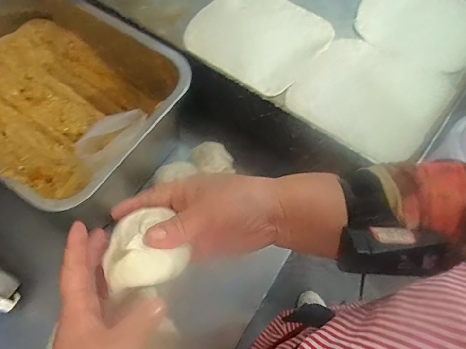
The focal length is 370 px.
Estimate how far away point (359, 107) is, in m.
0.518
